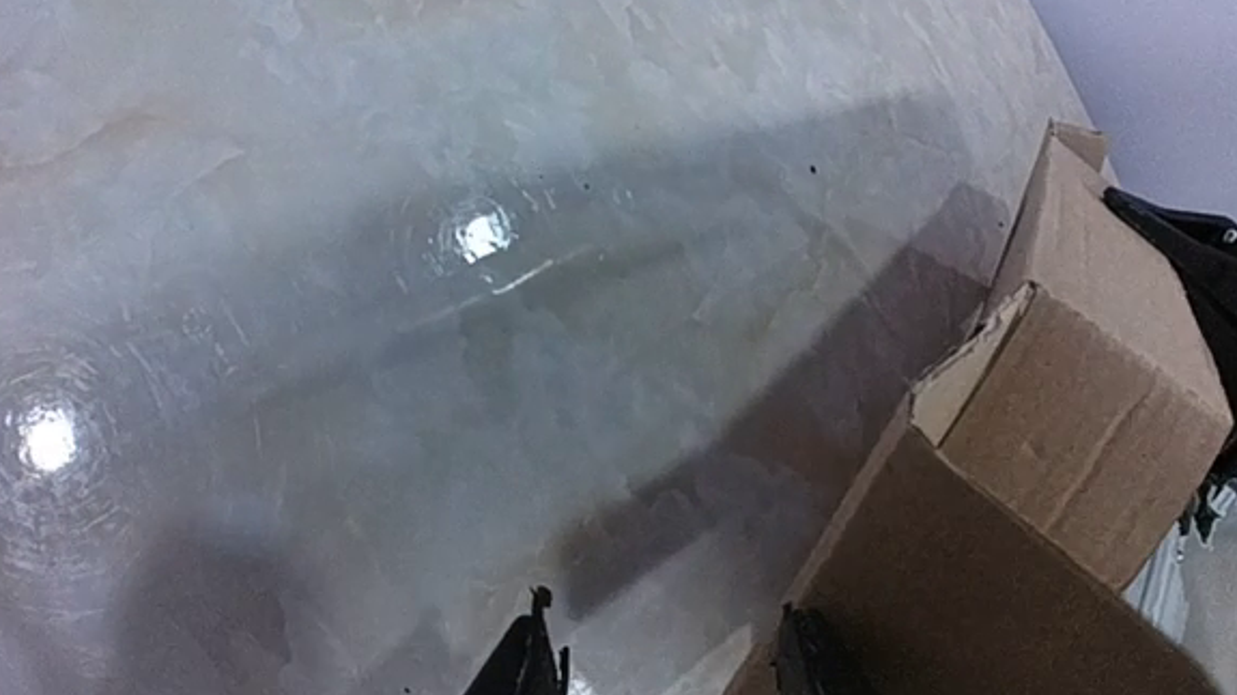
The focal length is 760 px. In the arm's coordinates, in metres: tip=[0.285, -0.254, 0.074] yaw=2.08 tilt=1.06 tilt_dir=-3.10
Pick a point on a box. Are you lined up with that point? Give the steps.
Box: at (1031, 470)
Where the gripper would land if it went straight down: (463, 623)
Gap right in the picture ≈ 0.037 m
Gap up in the picture ≈ 0.019 m
Picture right, in the arm's axes = (cos(yaw), sin(yaw)) = (cos(2.08), sin(2.08)) = (-0.487, 0.873)
Picture up, in the arm's axes = (-sin(yaw), cos(yaw)) = (-0.873, -0.487)
Move = gap right * picture right + gap up * picture up = 0.037 * (-0.487, 0.873) + 0.019 * (-0.873, -0.487) = (-0.035, 0.023) m
New position = tip + move = (0.285, -0.254) + (-0.035, 0.023) = (0.250, -0.231) m
Length of the move = sqrt((-0.035)^2 + 0.023^2) = 0.042 m
Lined up (within 0.02 m)? 0.042 >= 0.02, so no
